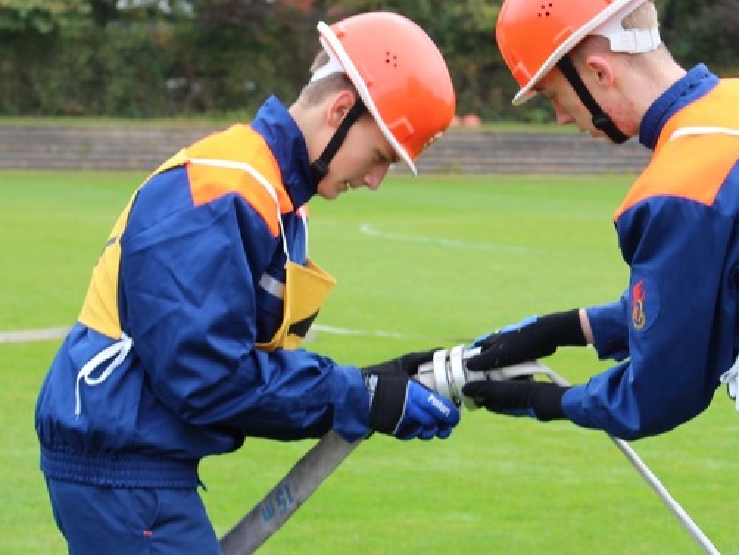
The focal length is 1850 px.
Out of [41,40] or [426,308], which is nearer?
[426,308]

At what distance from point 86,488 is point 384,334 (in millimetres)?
9522

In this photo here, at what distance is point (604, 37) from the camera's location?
4286 mm

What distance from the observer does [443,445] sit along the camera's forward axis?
10.1 metres

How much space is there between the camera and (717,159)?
13.1ft

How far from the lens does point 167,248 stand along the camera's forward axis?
4.18m

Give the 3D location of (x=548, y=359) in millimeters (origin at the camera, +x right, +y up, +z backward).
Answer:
(1259, -580, -12993)

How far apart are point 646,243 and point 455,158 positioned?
3944cm

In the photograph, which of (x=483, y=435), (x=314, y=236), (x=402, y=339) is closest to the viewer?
(x=483, y=435)

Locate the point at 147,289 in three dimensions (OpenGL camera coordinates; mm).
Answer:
(-499, -27, -4187)

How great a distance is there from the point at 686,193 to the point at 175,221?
115cm

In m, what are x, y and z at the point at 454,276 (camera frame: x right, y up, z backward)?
(0.84, 0.01, -18.35)

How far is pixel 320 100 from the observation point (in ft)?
14.7

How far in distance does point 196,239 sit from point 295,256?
415 mm

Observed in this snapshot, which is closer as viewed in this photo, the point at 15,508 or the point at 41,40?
the point at 15,508

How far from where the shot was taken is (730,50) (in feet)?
182

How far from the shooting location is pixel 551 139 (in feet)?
149

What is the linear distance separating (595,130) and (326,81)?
66 cm

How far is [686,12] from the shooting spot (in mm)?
56397

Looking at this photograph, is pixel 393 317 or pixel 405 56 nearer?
pixel 405 56

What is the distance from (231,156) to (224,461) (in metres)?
5.38

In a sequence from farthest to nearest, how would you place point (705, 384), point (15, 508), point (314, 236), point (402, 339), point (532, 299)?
1. point (314, 236)
2. point (532, 299)
3. point (402, 339)
4. point (15, 508)
5. point (705, 384)

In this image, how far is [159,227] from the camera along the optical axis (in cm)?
422
